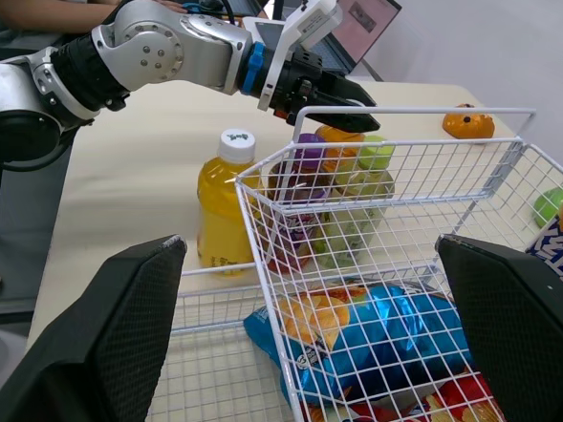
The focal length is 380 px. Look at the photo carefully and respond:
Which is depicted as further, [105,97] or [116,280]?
[105,97]

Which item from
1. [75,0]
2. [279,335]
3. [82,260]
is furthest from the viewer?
[75,0]

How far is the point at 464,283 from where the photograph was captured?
0.09 meters

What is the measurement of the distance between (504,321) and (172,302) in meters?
0.07

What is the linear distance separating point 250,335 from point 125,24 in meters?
0.29

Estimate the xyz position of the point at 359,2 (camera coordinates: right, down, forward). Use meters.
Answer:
(0.225, -0.598, 1.062)

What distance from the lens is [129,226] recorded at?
42.8cm

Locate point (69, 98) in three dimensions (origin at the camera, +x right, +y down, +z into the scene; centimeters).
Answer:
(-18.2, -9.6, 32.0)

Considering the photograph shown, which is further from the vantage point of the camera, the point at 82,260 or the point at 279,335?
the point at 82,260

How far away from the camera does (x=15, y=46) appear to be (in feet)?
3.04

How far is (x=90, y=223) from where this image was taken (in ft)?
1.39

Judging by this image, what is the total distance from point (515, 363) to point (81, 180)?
49.7 centimetres

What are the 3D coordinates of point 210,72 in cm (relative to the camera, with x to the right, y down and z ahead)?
(-6.5, -12.7, 34.1)

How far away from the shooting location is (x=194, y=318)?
36.2 centimetres

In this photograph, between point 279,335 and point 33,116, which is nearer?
point 279,335

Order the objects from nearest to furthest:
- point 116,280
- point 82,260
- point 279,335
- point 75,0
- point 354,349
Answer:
point 116,280, point 279,335, point 354,349, point 82,260, point 75,0

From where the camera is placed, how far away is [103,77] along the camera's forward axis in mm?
317

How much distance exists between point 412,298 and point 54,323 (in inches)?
10.61

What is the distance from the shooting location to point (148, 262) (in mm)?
76

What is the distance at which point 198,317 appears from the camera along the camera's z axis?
0.36 meters

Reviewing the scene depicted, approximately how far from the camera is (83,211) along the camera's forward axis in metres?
0.43

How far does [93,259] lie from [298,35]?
0.30 meters

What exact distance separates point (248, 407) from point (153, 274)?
0.926 feet
